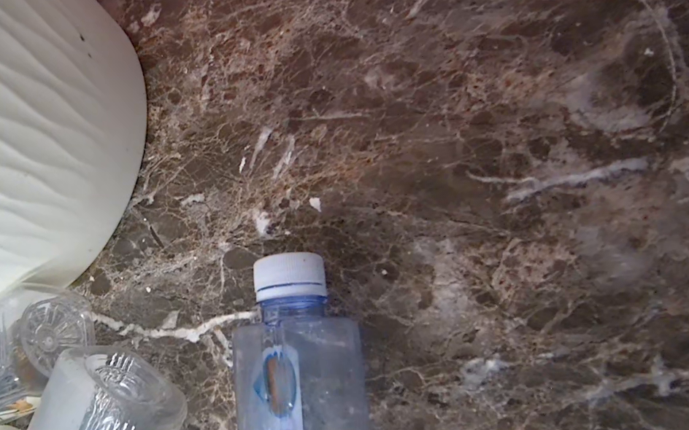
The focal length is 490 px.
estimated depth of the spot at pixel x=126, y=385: 8.5 in
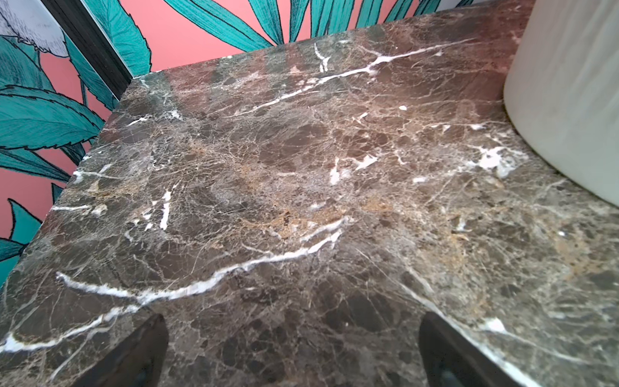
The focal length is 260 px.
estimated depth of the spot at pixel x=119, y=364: 2.7 in
